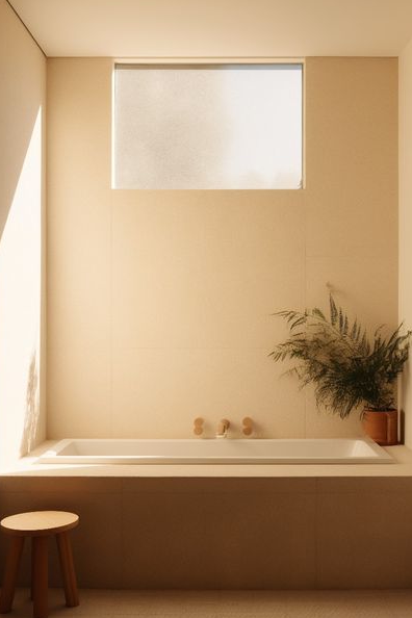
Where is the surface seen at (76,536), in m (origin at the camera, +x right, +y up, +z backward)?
(-0.57, -0.99, -3.53)

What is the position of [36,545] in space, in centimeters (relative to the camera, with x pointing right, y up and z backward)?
(-67, -94, -319)

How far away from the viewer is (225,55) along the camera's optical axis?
14.5 ft

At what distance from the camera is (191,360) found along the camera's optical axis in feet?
14.8

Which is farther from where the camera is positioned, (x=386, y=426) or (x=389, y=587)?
(x=386, y=426)

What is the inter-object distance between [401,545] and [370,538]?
0.14m

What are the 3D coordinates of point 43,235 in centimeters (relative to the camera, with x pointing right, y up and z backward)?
(-90, 41, -445)

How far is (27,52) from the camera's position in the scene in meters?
4.06

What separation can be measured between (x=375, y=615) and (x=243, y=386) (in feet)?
5.20

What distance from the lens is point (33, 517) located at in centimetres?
333

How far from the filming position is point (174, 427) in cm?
450

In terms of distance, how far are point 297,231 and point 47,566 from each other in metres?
2.22

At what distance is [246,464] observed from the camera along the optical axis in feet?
12.2

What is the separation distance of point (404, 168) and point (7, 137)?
82.3 inches

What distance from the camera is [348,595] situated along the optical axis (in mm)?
3414

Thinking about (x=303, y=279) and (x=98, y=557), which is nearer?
(x=98, y=557)

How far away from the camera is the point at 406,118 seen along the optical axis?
4287 mm

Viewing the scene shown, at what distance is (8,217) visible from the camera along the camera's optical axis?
377cm

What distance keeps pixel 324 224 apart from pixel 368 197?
292mm

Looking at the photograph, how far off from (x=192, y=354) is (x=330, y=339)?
0.78 metres
